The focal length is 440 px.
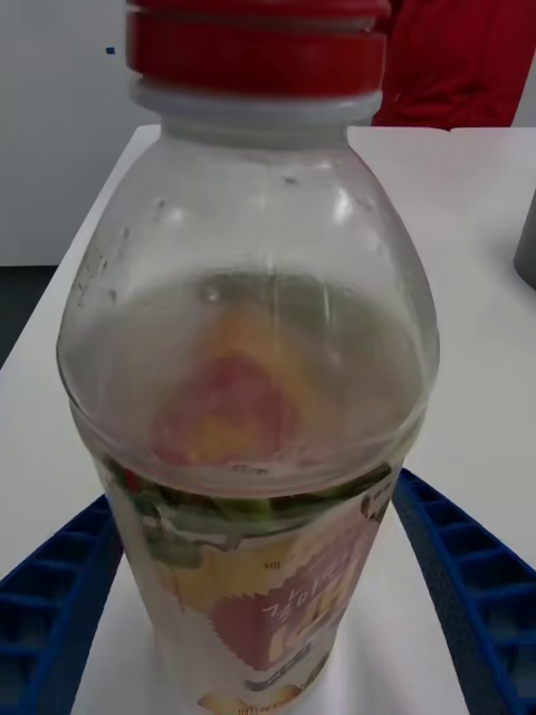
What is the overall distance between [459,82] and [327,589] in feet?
4.14

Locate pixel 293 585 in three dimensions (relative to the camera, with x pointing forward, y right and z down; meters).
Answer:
(0.083, 0.006, 0.043)

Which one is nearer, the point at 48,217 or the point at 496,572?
the point at 496,572

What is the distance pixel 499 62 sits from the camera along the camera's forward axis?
1.01m

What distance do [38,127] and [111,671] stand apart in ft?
5.82

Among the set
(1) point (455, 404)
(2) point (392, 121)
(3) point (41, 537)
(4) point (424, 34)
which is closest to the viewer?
(3) point (41, 537)

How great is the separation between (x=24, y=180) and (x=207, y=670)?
73.77 inches

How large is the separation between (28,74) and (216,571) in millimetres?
1804

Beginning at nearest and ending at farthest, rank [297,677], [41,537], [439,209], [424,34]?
[297,677]
[41,537]
[439,209]
[424,34]

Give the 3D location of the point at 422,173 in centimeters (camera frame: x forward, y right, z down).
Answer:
(63.1, 23.1, -27.1)

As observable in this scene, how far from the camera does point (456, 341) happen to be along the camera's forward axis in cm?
32.7

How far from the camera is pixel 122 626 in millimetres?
168

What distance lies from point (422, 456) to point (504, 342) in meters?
0.15

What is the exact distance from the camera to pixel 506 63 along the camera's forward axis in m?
1.01

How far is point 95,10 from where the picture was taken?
4.295ft

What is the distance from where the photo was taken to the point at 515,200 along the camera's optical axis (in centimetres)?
55.8

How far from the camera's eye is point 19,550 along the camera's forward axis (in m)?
0.19

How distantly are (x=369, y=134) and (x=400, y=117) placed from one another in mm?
425

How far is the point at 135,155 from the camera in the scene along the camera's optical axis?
0.64m

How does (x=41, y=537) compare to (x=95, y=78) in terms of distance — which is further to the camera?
(x=95, y=78)

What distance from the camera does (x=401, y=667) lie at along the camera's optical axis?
16.1 centimetres

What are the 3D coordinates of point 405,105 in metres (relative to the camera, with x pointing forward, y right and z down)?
(1.103, 0.362, -0.649)

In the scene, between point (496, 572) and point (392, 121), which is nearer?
point (496, 572)
